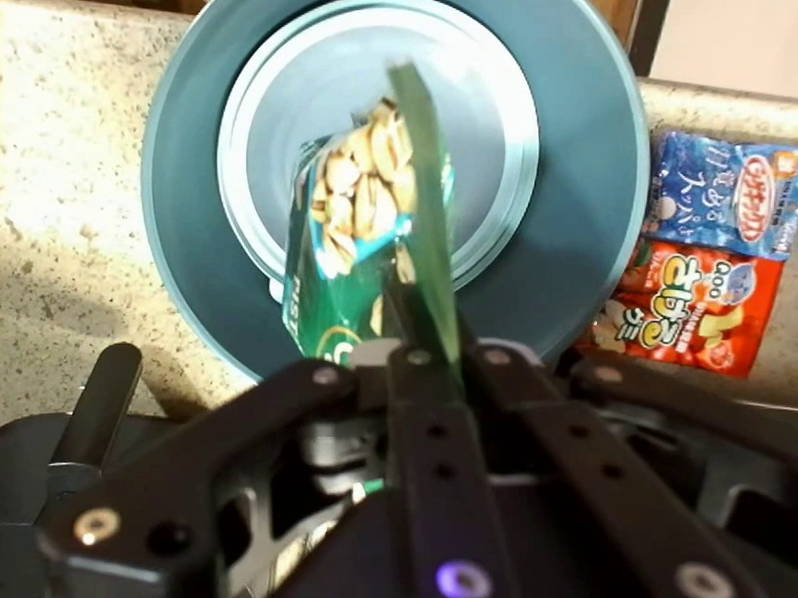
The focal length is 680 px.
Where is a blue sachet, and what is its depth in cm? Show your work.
Position in the image: (729, 189)
Endpoints: (722, 248), (740, 143)
Span in the image = √((740 − 722)² + (248 − 143)²) = 107 px
Physical span ≈ 8.0 cm
Depth = focal length × physical span / span in the image = 680 × 8.0 / 107 = 50.8 cm
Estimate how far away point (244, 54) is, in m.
0.44
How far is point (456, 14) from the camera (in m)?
0.43
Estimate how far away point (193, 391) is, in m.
0.56
